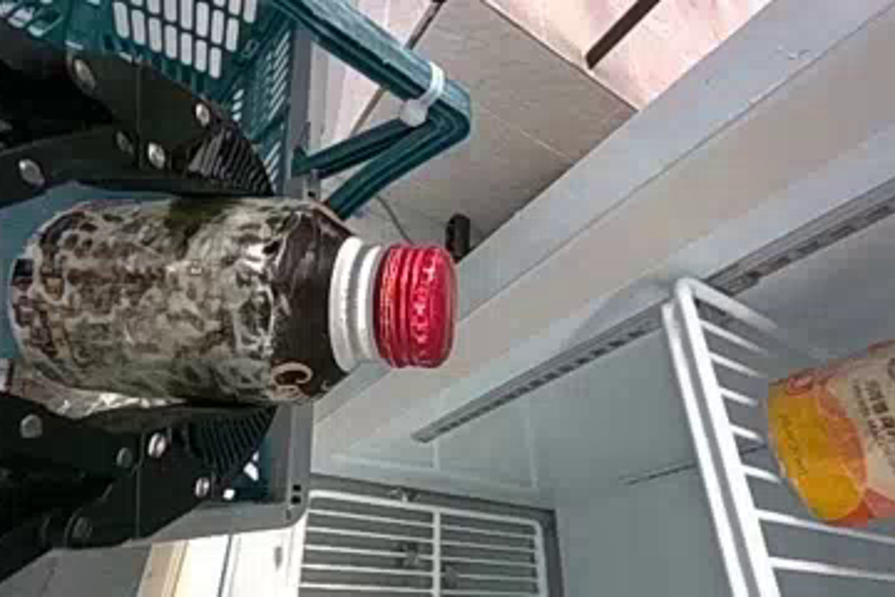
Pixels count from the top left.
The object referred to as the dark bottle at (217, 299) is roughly 0.132m long.
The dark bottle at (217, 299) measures 0.060m across.
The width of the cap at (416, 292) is 0.024m.
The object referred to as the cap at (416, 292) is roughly 0.035m long.
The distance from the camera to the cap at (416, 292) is 0.156m.
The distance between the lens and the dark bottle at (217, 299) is 0.150m.
